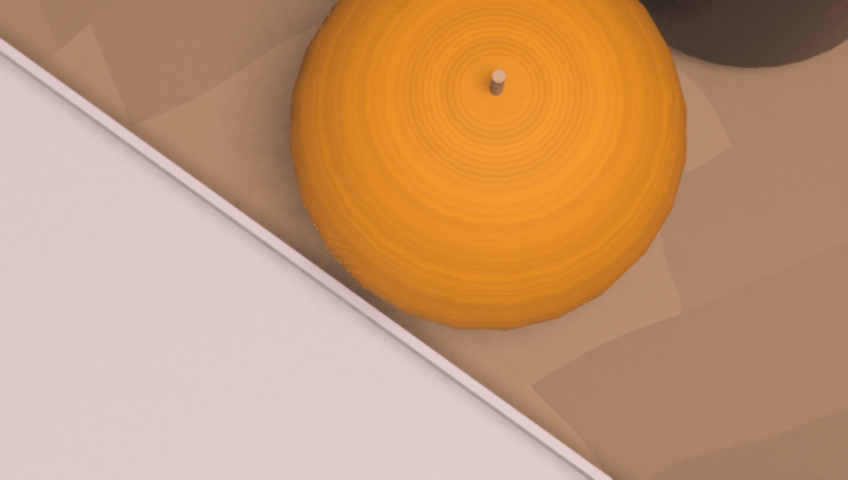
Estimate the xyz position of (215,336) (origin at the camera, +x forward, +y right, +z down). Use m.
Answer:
(0.369, -0.048, 0.022)

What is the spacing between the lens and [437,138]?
0.990 feet

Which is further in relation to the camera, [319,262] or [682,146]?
[319,262]

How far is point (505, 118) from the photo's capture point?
0.30m

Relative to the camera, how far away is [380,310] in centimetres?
37.3

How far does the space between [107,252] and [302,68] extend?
74mm

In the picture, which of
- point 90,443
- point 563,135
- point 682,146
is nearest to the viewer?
point 563,135

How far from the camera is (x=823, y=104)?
38.1cm

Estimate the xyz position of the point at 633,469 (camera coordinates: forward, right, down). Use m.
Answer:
(0.368, 0.048, 0.053)

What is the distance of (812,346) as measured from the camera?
1.222 ft

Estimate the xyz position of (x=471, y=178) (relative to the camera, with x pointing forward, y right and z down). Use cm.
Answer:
(30.1, 0.9, -1.2)

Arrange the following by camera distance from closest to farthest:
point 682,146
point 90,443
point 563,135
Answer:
1. point 563,135
2. point 682,146
3. point 90,443

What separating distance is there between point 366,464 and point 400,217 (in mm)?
81

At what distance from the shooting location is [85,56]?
38.2cm

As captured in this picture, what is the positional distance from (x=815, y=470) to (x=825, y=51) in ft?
0.32

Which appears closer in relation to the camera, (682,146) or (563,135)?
(563,135)

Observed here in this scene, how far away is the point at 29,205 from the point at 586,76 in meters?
0.14

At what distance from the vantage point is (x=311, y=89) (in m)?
0.32

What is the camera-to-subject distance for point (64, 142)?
376 millimetres

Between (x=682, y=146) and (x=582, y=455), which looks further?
(x=582, y=455)

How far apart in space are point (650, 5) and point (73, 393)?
15.9 cm

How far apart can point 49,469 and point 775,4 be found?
0.19 meters

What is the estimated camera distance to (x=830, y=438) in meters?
0.37
